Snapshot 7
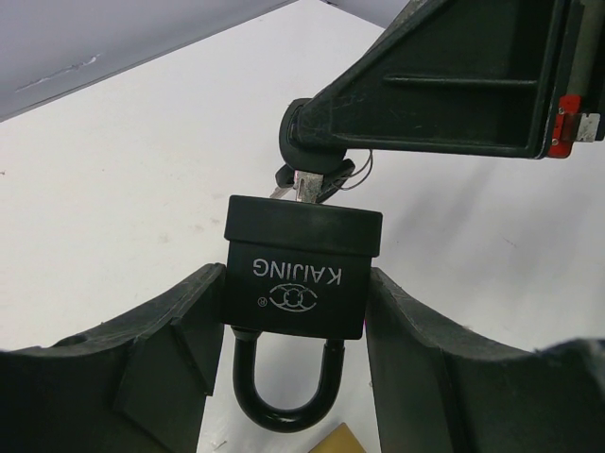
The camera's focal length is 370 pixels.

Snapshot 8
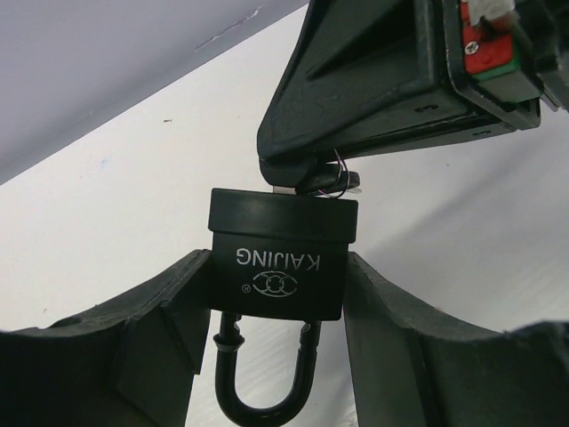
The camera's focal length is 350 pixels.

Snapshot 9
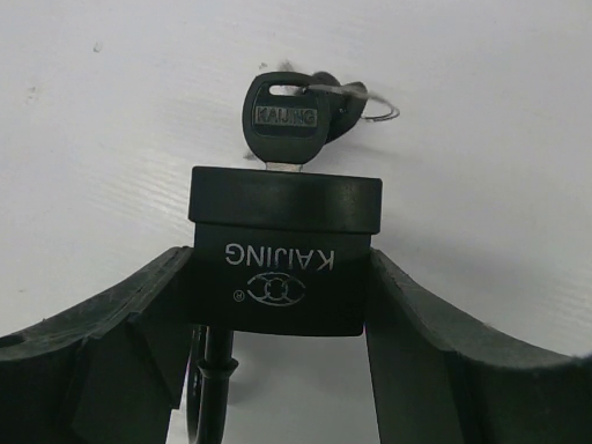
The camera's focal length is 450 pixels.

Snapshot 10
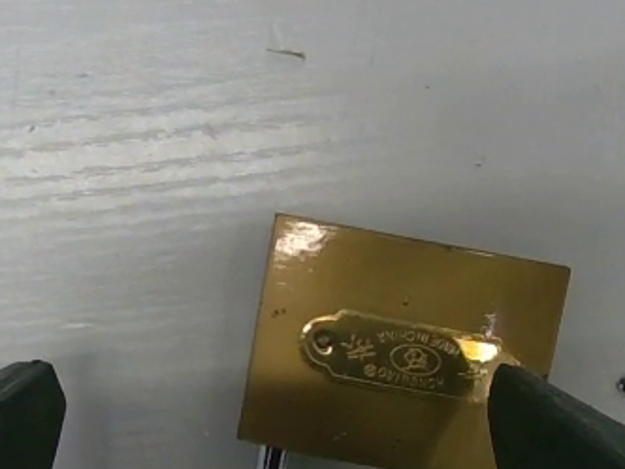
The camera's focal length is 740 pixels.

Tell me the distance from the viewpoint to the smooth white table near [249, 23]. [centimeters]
16.9 cm
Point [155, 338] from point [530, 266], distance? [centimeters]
8.5 cm
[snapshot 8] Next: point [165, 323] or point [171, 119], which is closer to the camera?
point [165, 323]
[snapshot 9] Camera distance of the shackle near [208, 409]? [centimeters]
14.3 cm
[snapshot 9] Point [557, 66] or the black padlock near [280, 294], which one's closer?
the black padlock near [280, 294]
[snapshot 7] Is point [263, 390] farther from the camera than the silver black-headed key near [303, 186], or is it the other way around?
point [263, 390]
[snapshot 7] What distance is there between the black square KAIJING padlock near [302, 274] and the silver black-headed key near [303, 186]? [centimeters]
3.4 cm
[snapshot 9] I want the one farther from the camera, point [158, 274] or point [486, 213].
point [486, 213]
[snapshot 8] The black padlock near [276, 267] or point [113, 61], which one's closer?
the black padlock near [276, 267]
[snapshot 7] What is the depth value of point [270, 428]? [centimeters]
14.1 cm
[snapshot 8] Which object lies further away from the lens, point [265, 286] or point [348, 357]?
point [348, 357]
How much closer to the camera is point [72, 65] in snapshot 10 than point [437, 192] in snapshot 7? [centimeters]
22.3 cm
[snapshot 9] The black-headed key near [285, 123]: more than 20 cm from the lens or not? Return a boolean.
false
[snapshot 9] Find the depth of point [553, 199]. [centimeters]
19.1 cm
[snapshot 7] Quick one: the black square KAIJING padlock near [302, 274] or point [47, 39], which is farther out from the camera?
point [47, 39]
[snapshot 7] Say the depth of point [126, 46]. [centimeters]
49.6 cm
